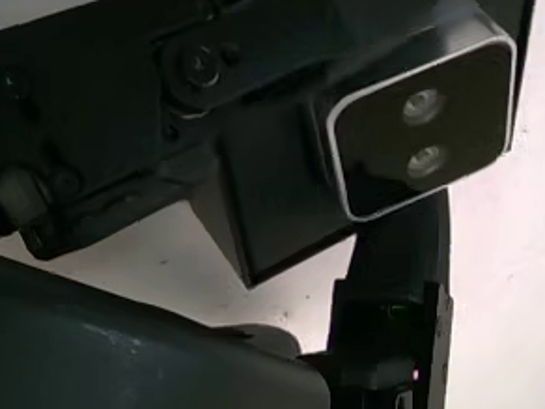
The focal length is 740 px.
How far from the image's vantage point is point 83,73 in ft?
0.273

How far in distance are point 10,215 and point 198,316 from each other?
160mm

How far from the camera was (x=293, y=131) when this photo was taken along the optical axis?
155mm

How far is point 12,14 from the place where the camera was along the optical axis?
6.02 inches

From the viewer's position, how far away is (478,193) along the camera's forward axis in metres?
0.285

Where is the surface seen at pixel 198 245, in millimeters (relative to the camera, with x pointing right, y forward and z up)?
(-22, 224, -12)

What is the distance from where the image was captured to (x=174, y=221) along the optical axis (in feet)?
0.697

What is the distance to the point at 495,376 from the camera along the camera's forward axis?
1.319ft

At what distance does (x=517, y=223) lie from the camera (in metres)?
0.315

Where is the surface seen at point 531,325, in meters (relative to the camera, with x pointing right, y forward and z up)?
(0.136, 0.386, -0.064)

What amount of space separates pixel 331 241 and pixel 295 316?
8.8 centimetres

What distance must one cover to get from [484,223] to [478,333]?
0.081 metres

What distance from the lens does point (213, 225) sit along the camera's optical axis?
7.18 inches

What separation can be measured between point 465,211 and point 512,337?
123mm

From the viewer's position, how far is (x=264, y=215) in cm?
16.9

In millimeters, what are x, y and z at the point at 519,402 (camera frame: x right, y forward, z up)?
(149, 445, -119)
